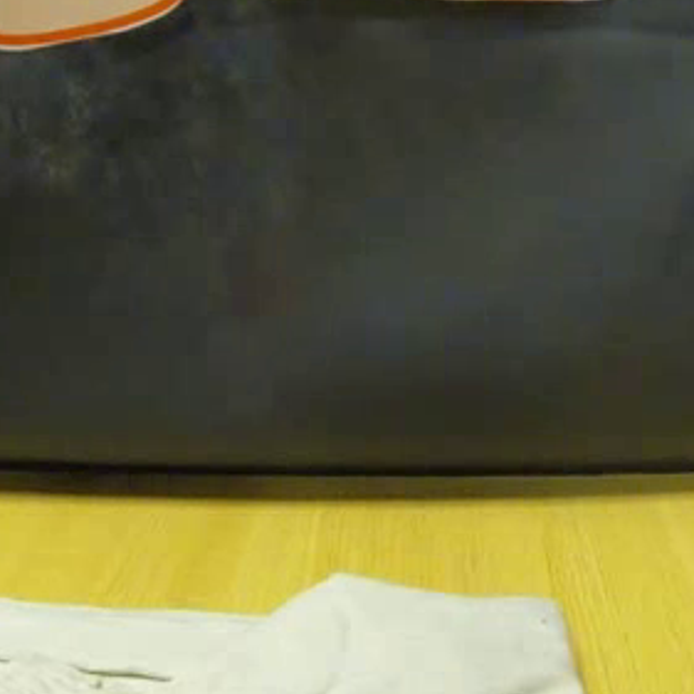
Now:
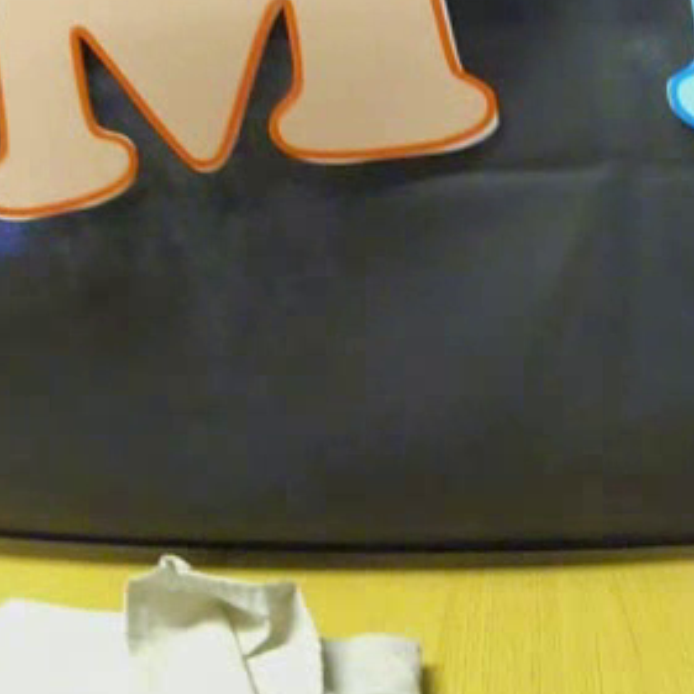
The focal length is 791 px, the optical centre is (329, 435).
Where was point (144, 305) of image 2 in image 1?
[178, 166]
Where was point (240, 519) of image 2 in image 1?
[275, 441]
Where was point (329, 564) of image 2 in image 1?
[385, 492]
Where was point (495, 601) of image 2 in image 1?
[597, 534]
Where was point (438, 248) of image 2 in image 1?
[566, 111]
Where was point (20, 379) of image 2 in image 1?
[1, 266]
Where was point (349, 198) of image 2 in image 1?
[456, 44]
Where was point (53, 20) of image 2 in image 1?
out of view
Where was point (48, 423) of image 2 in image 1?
[34, 324]
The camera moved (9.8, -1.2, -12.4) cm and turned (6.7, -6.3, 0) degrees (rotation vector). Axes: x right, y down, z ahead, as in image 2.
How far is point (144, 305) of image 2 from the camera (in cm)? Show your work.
Same point in image 1: (178, 166)
Lens distortion: too large to triangulate
Depth ≈ 56.3 cm
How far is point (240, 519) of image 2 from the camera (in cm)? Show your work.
Same point in image 1: (275, 441)
Lens distortion: too large to triangulate
Depth ≈ 64.9 cm
